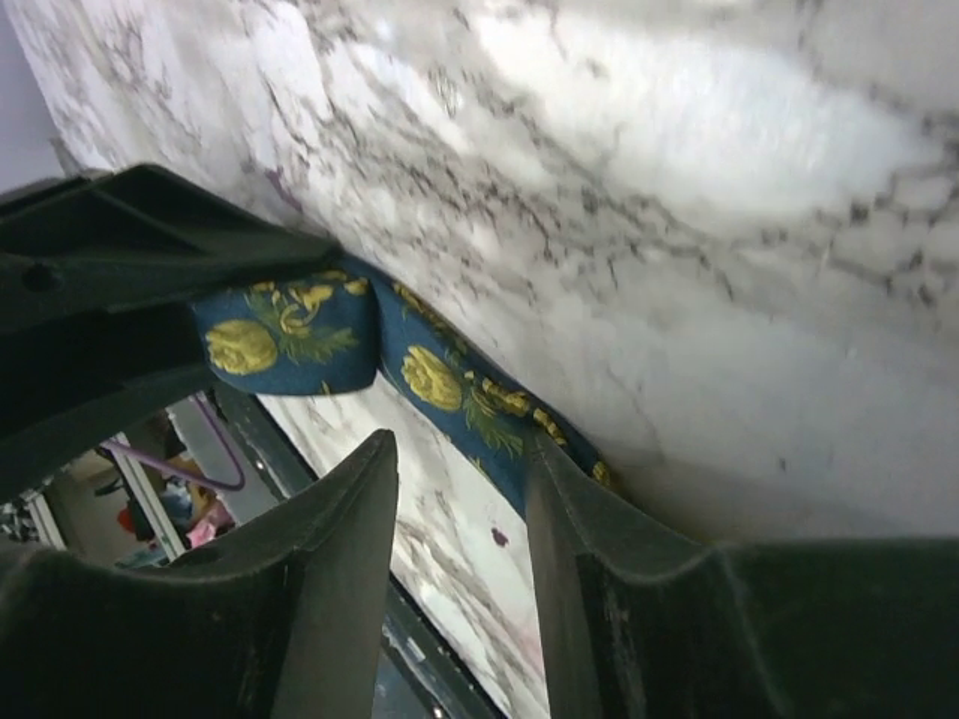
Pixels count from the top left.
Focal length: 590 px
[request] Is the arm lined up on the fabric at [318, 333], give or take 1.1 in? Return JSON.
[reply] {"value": false}
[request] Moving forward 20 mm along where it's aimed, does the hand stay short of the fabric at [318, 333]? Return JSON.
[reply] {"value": true}
